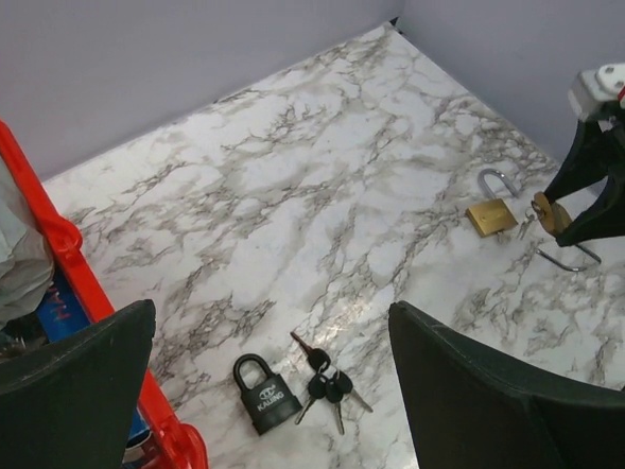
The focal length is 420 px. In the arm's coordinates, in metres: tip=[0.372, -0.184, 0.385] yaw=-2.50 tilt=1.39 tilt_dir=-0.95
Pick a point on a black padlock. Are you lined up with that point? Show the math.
Black padlock: pixel (267, 395)
Where the gripper would land if lowered straight down: (243, 433)
Gap right in the picture ≈ 0.025 m
Gap up in the picture ≈ 0.038 m
Picture right, in the arm's axes = (cos(yaw), sin(yaw)) = (cos(-2.50), sin(-2.50)) = (-0.801, -0.598)
Picture up, in the arm's axes = (-sin(yaw), cos(yaw)) = (0.598, -0.801)
Move = gap right · picture right + gap up · picture up = 0.025 · (-0.801, -0.598) + 0.038 · (0.598, -0.801) = (0.003, -0.045) m
New position = tip + move = (0.372, -0.184) + (0.003, -0.045) = (0.375, -0.229) m
Distance to move = √(0.003² + (-0.045)²) = 0.045 m
Lined up (within 0.02 m)? 0.045 ≥ 0.02, so no
